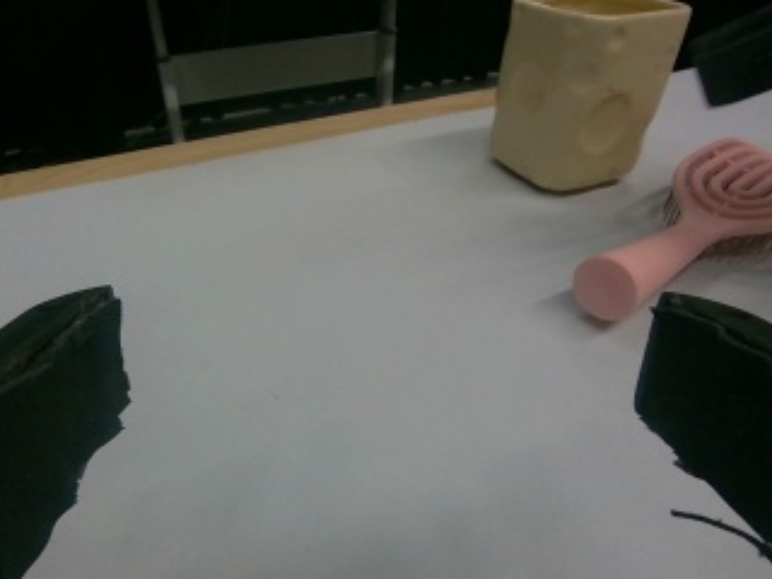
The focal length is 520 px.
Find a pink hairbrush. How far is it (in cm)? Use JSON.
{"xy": [751, 199], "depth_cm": 28.7}
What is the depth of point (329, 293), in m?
0.272
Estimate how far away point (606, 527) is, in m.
0.171
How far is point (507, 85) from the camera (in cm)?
35.1
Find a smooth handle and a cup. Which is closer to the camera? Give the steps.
Smooth handle: at (616, 281), depth ≈ 23.2 cm
Cup: at (592, 49), depth ≈ 29.2 cm
Depths: 23.2 < 29.2
Closer: smooth handle
